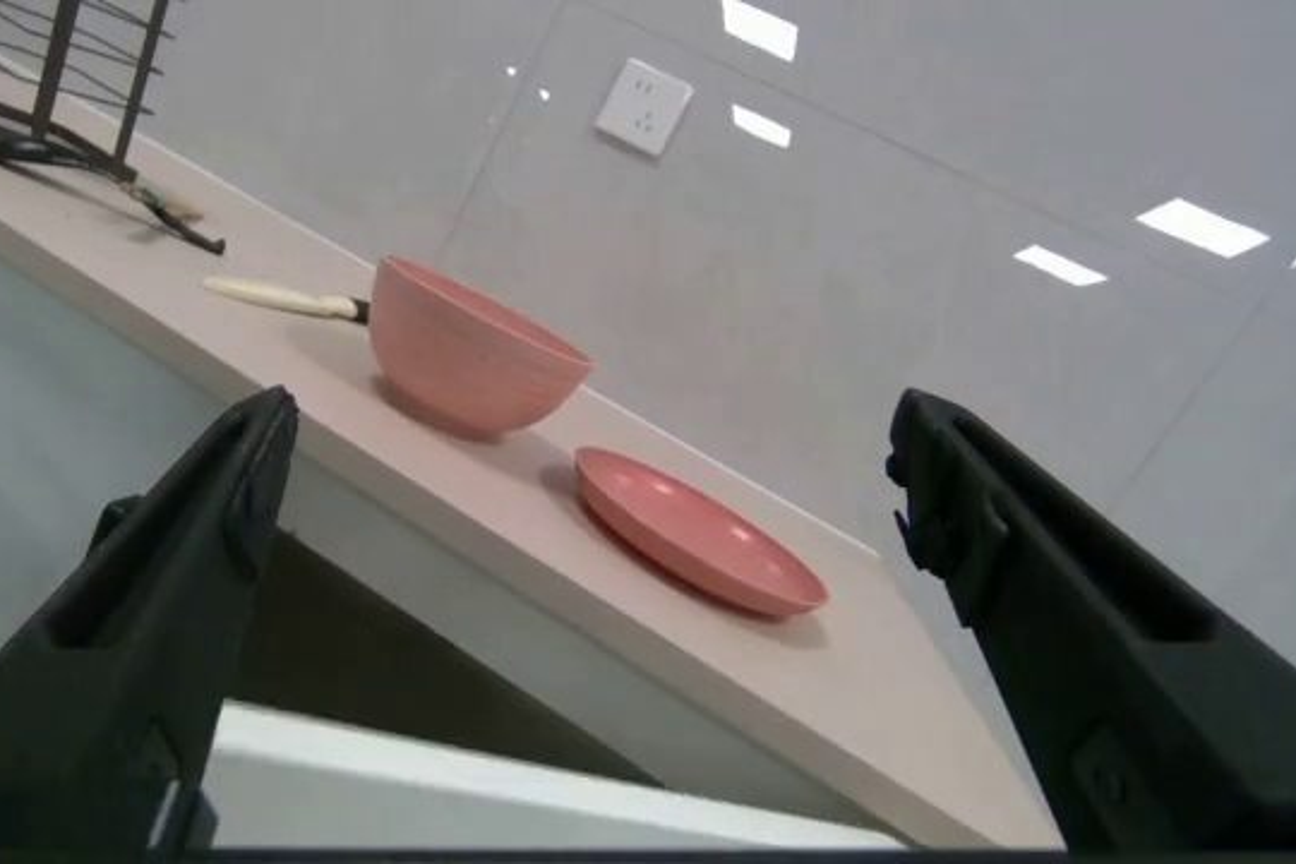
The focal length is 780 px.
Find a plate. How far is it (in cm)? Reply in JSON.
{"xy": [649, 493], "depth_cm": 49.6}
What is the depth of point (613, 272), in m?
0.924
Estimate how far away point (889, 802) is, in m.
0.308
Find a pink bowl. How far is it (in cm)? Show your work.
Location: (483, 370)
Endpoints: (370, 312), (552, 409)
Size in the image = sqrt((552 - 370)^2 + (409 - 312)^2) = 206 px
Actual size: about 11.9 cm
Depth = focal length * actual size / size in the image = 780 * 11.9 / 206 = 45.1 cm
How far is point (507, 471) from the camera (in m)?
0.433
